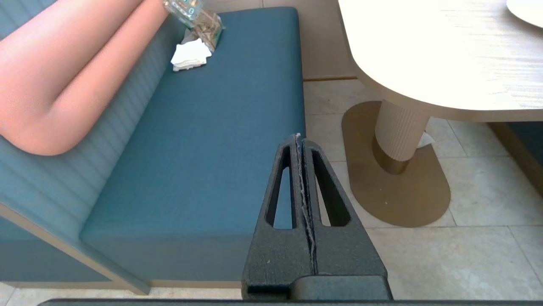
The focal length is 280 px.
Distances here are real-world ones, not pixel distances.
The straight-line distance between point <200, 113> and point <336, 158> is 27.0 inches.
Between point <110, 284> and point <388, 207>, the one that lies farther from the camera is point <388, 207>.
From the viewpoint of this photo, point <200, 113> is 32.4 inches away.
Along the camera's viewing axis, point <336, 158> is 49.8 inches out.
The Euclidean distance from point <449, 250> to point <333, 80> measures 42.8 inches.
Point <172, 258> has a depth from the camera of 25.9 inches.
